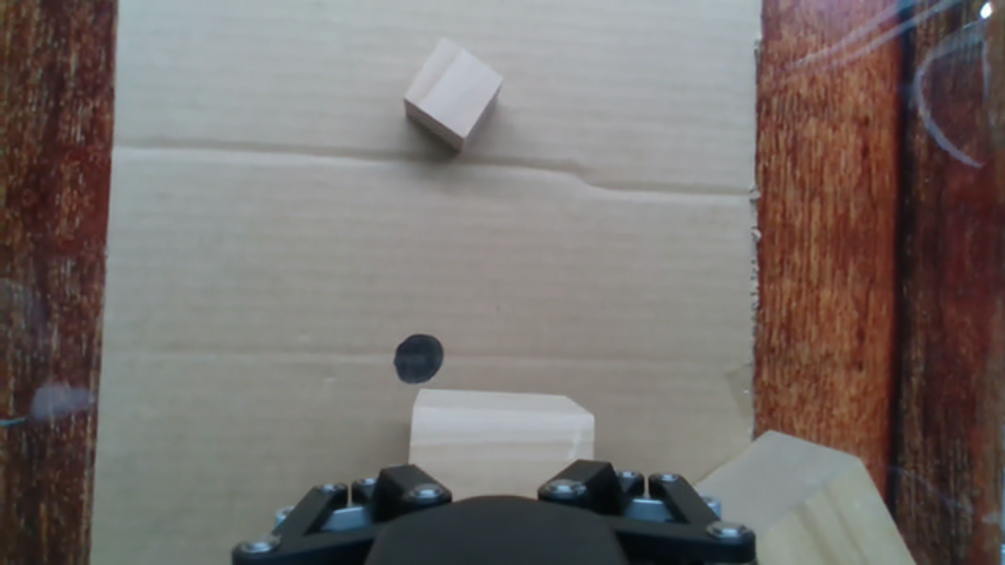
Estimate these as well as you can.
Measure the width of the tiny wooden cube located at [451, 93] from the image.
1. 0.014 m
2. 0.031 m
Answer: 2
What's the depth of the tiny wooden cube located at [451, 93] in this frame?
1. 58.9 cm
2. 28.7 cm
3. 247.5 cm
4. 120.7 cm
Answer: 2
